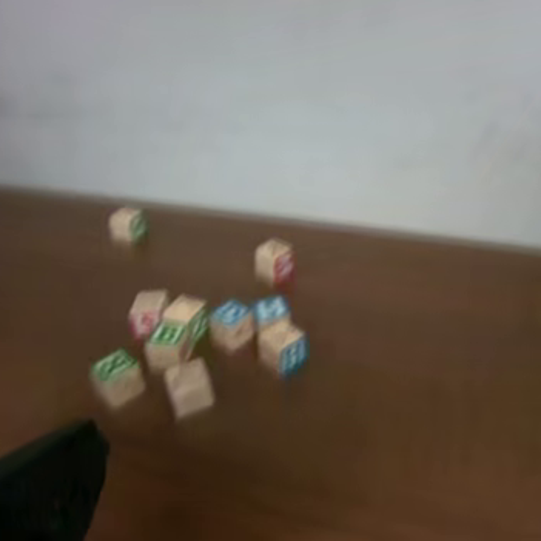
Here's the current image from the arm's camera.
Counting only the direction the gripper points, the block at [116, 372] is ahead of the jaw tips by 26.2 cm.
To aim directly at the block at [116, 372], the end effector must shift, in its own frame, down.
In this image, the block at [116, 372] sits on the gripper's left.
